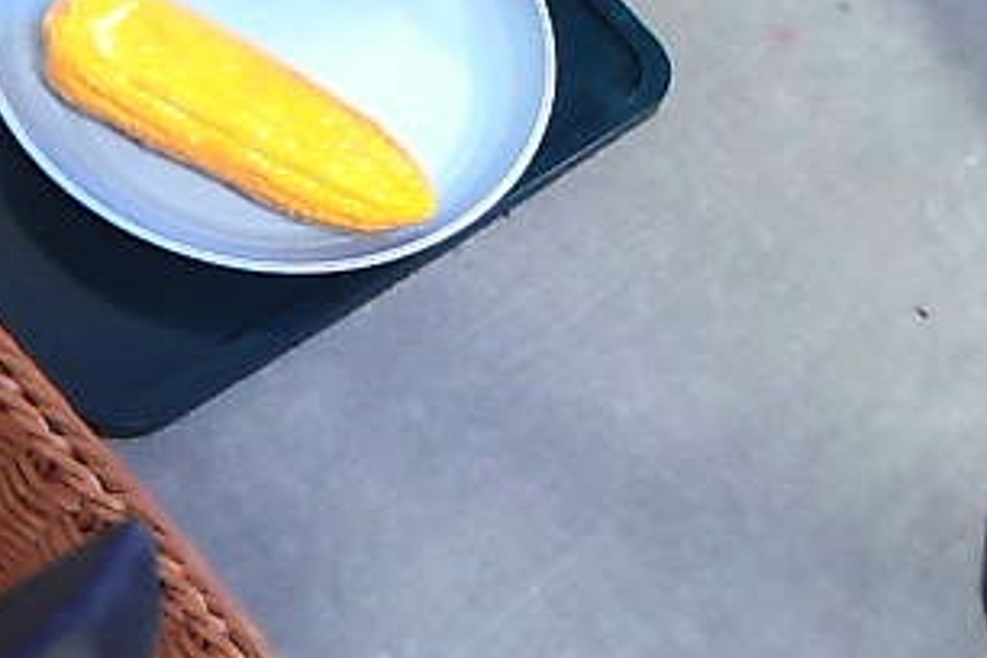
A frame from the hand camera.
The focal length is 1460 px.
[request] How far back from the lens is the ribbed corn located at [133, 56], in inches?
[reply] I'd say 19.4 inches.
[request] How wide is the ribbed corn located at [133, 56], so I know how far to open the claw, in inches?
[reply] Probably around 1.9 inches.
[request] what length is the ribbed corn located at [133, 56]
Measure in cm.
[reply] around 14.5 centimeters
